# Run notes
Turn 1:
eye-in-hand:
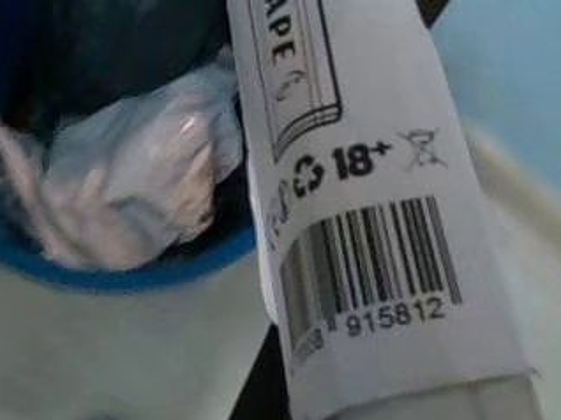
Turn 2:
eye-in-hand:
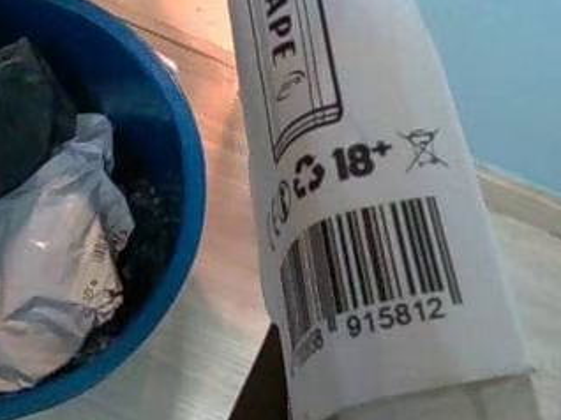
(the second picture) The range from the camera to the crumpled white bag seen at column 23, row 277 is 54 cm.
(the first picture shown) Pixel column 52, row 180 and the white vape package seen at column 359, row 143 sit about 54 cm from each other.
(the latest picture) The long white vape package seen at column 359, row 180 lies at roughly 7 cm from the camera.
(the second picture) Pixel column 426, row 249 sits 6 cm from the camera.
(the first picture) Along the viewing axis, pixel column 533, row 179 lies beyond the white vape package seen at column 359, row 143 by 63 cm.
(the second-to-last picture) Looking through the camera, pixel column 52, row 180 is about 57 cm away.
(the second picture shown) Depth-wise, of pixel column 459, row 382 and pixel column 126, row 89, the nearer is pixel column 459, row 382.
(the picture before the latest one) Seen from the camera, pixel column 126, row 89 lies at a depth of 56 cm.
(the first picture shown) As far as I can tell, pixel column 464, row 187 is 7 cm from the camera.
